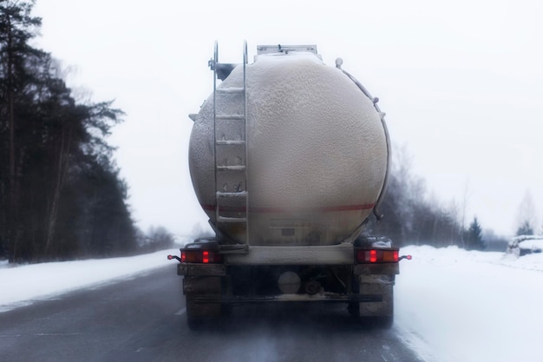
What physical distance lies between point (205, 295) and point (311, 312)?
3.52 metres

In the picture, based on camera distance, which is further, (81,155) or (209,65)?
(81,155)

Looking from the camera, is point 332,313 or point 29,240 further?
point 29,240

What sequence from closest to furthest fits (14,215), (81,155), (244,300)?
(244,300) → (14,215) → (81,155)

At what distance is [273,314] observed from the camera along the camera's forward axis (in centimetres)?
1348

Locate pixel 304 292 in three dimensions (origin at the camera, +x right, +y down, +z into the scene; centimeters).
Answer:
(47, 158, 1072)

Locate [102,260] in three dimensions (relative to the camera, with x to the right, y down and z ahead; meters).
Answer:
(-8.70, 4.12, 39.16)

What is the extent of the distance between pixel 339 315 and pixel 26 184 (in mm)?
33834

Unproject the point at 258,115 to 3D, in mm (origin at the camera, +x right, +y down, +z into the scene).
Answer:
(-167, -862, 10062)

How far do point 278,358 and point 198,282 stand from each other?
7.59 ft

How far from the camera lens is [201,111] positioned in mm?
10656

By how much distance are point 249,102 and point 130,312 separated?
549 cm

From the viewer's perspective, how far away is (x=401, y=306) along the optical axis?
14258 millimetres

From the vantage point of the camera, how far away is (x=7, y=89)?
123 ft

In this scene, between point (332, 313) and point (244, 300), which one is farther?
point (332, 313)

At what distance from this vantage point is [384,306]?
1080cm

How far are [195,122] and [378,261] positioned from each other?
10.6 feet

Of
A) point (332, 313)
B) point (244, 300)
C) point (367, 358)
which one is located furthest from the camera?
point (332, 313)

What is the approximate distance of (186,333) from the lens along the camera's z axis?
36.2 feet

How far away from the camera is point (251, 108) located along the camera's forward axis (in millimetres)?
10125

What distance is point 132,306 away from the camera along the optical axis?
594 inches

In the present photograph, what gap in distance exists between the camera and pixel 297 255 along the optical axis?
400 inches

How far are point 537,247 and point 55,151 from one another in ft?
93.3
